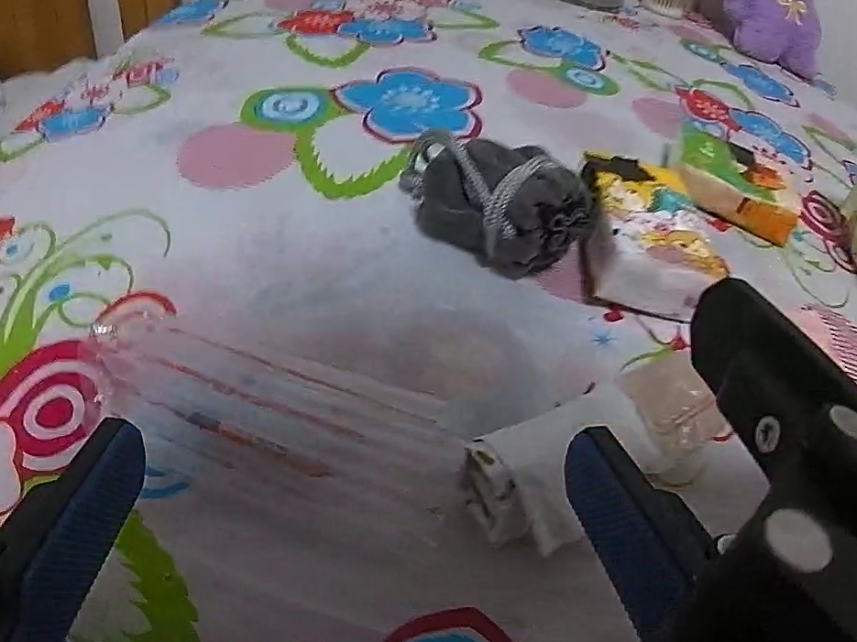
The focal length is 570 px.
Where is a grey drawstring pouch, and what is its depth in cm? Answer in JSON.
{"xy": [507, 205], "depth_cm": 18.9}
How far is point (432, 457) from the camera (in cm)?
15.0
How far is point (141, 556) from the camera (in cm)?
12.4
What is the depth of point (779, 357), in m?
0.069
